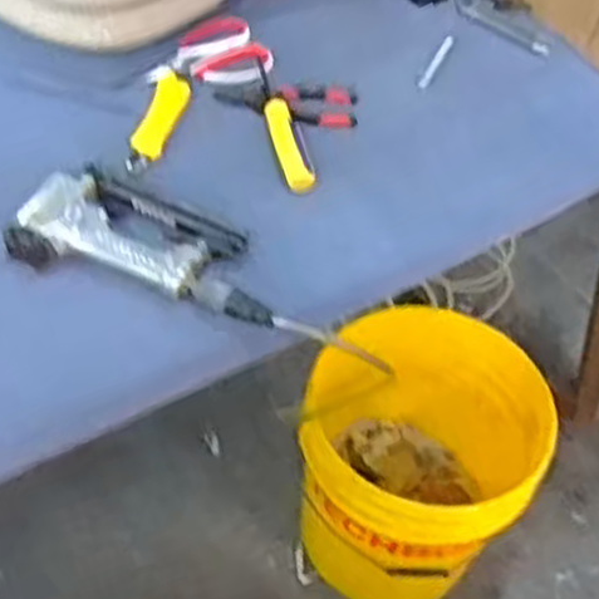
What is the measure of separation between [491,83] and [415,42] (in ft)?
0.390

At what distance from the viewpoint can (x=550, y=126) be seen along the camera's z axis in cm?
113.0

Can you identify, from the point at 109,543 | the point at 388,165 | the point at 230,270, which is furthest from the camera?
the point at 109,543

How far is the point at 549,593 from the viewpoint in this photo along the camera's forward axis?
1.569 m

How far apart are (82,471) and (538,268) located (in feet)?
3.812

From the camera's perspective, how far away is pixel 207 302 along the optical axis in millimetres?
905

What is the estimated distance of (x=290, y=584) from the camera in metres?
1.540

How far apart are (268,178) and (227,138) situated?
0.238ft

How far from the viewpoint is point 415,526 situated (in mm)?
1325

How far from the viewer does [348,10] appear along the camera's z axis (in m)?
1.254

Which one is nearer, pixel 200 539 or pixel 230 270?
pixel 230 270

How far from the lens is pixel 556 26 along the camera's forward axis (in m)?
1.220

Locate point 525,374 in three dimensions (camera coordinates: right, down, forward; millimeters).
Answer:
(310, 104, 1383)

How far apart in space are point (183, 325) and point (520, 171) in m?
0.436

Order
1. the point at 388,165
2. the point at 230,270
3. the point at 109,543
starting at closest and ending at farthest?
the point at 230,270, the point at 388,165, the point at 109,543

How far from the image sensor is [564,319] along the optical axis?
215.3cm

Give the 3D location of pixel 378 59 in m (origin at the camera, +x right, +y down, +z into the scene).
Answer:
(0.093, -0.283, 1.178)

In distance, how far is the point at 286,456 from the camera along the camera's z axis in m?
1.653

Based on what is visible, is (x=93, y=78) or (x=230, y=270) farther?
(x=93, y=78)

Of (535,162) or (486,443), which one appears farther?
(486,443)

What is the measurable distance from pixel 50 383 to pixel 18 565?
0.761m

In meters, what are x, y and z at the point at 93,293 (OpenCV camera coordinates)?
(-0.195, -0.006, 0.924)

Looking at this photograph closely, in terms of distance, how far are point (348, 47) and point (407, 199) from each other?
0.263 m
